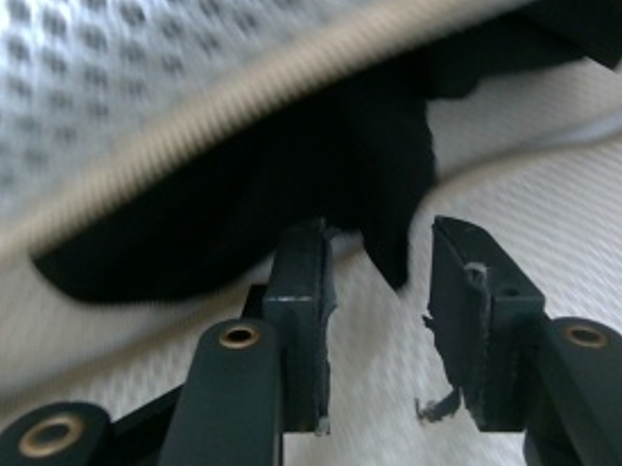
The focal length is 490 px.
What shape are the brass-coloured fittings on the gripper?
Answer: Round, like rings
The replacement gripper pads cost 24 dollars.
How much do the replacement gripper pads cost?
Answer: 24 dollars
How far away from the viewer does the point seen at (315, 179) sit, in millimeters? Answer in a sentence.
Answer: The point seen at (315, 179) is at a depth of 108mm.
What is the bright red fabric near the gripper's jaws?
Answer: The fabric there is black, not red.
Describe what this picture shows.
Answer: A dark two-fingered gripper with worn pads reaches toward a piece of black cloth lying on a white textured surface, with a pale mesh material edged in beige at the upper left.
